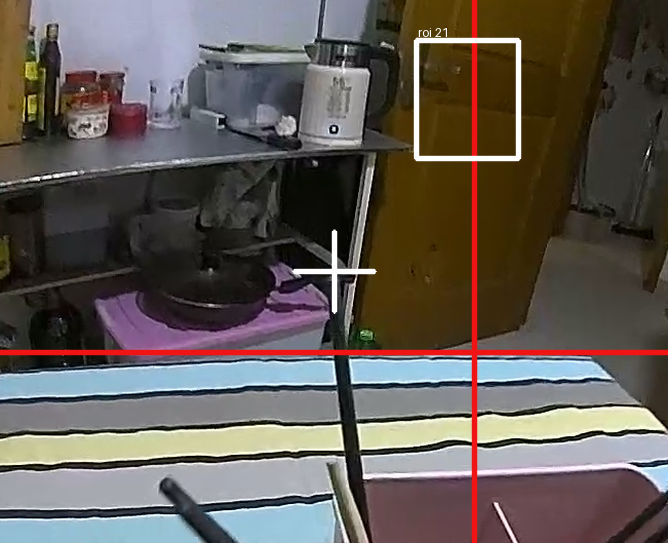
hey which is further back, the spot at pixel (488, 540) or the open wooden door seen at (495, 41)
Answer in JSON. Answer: {"result": "open wooden door seen at (495, 41)"}
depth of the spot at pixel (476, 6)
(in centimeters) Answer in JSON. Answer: {"result_cm": 156}
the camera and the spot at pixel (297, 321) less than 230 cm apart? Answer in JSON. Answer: {"result": true}
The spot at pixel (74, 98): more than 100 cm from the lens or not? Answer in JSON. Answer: {"result": true}
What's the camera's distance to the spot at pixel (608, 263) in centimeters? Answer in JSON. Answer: {"result_cm": 323}
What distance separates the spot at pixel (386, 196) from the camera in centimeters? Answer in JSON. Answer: {"result_cm": 165}
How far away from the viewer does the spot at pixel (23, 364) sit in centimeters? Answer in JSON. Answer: {"result_cm": 146}
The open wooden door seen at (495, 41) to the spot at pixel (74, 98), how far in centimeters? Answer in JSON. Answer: {"result_cm": 108}
